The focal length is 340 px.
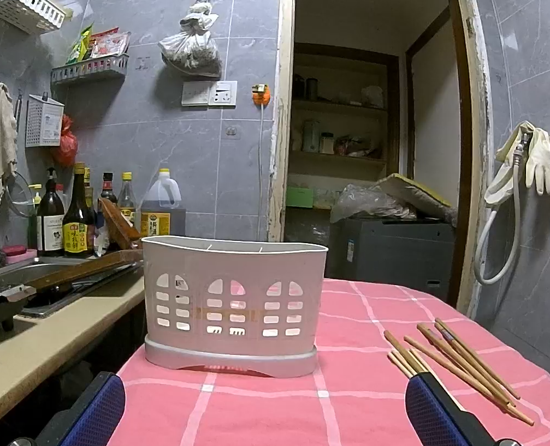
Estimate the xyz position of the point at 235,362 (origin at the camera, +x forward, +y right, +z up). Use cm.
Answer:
(30.7, -3.8, -13.5)

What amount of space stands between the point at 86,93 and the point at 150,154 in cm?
37.0

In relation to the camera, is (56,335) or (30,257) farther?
(30,257)

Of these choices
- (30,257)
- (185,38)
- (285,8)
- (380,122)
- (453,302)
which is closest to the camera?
(30,257)

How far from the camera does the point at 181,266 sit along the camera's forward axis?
30.5 centimetres

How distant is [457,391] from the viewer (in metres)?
0.276

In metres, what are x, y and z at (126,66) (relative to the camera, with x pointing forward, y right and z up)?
(0.997, -0.495, 0.564)

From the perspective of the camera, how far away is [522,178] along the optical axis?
0.895 meters

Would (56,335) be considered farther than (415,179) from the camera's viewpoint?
No

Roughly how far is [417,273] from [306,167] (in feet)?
3.899

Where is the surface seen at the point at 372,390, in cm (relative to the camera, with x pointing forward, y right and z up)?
(28.8, 9.7, -15.9)

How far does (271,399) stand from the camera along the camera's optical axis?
0.869 ft

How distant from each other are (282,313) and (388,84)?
235.8 cm

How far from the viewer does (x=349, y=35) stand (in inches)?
84.49

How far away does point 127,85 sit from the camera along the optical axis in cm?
100.2

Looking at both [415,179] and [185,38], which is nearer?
[185,38]

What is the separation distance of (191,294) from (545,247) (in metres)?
1.044

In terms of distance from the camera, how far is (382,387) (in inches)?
11.48

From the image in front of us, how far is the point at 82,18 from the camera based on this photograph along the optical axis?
97.9cm

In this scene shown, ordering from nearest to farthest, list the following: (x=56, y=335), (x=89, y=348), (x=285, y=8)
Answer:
(x=56, y=335) → (x=89, y=348) → (x=285, y=8)

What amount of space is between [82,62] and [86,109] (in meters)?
0.183

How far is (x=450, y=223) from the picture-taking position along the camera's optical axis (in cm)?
144.4

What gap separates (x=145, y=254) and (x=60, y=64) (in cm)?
106.4
